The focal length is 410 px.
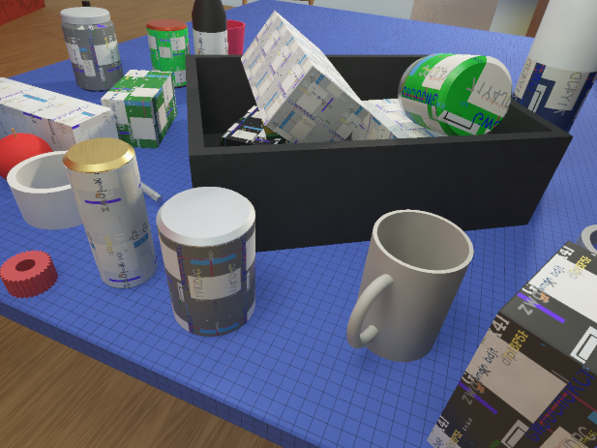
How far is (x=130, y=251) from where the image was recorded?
35.8 cm

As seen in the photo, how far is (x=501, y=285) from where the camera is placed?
1.385ft

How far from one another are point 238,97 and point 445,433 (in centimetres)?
51.9

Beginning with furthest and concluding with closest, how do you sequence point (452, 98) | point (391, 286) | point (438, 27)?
point (438, 27) → point (452, 98) → point (391, 286)

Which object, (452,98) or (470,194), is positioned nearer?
(452,98)

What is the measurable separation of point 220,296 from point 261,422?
0.097 m

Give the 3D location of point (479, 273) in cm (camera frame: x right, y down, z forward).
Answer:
(19.3, 5.3, 43.5)

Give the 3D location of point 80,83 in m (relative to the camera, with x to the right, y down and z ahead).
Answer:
(-0.402, -0.259, 0.752)

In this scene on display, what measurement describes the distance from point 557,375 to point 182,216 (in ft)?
0.812

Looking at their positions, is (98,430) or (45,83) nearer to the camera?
(45,83)

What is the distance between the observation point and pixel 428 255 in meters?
0.354

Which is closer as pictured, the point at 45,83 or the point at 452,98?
the point at 452,98

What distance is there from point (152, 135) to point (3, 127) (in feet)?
0.646

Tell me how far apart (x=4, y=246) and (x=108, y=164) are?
208 mm

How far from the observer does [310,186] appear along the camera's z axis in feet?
1.316

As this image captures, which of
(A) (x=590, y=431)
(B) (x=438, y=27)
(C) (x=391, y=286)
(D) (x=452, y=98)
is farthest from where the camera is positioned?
(B) (x=438, y=27)

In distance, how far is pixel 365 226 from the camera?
452mm

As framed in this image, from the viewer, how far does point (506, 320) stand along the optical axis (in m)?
0.204

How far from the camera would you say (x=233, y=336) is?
0.352 metres

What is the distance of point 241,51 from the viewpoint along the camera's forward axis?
0.822m

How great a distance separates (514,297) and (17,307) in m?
0.394

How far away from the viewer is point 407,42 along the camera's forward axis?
1214 mm

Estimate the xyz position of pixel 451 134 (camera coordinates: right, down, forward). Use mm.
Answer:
(167, -98, 447)
